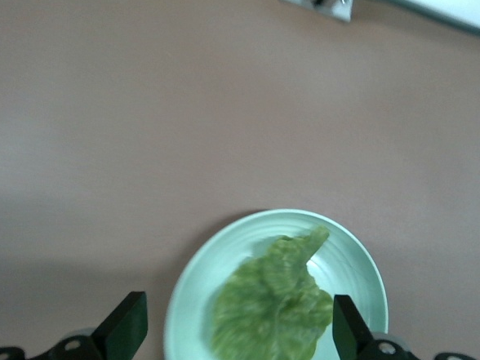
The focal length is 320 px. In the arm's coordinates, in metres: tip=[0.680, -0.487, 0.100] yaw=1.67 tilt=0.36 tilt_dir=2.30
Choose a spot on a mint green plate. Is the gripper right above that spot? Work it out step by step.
Mint green plate: pixel (355, 263)
Where the gripper would land: (213, 279)
Offset right in the image ≈ 0.128 m
Offset up in the image ≈ 0.008 m
Image right, in the arm's axes = (cos(yaw), sin(yaw)) = (cos(1.67), sin(1.67)) = (-0.099, 0.995)
Image up, in the arm's axes = (-sin(yaw), cos(yaw)) = (-0.995, -0.099)
Move = offset right * image right + offset up * image up = 0.128 * (-0.099, 0.995) + 0.008 * (-0.995, -0.099) = (-0.021, 0.127) m
New position = tip + move = (0.680, -0.487) + (-0.021, 0.127) = (0.659, -0.360) m
Length of the move = sqrt((-0.021)^2 + 0.127^2) = 0.129 m
Lined up (within 0.02 m)? 0.129 >= 0.02, so no
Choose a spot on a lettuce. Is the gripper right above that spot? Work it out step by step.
Lettuce: pixel (270, 311)
Where the gripper would land: (213, 279)
Offset right in the image ≈ 0.047 m
Offset up in the image ≈ -0.028 m
Image right, in the arm's axes = (cos(yaw), sin(yaw)) = (cos(1.67), sin(1.67)) = (-0.099, 0.995)
Image up, in the arm's axes = (-sin(yaw), cos(yaw)) = (-0.995, -0.099)
Move = offset right * image right + offset up * image up = 0.047 * (-0.099, 0.995) + (-0.028) * (-0.995, -0.099) = (0.023, 0.050) m
New position = tip + move = (0.680, -0.487) + (0.023, 0.050) = (0.703, -0.437) m
Length of the move = sqrt(0.023^2 + 0.050^2) = 0.055 m
Lined up (within 0.02 m)? 0.055 >= 0.02, so no
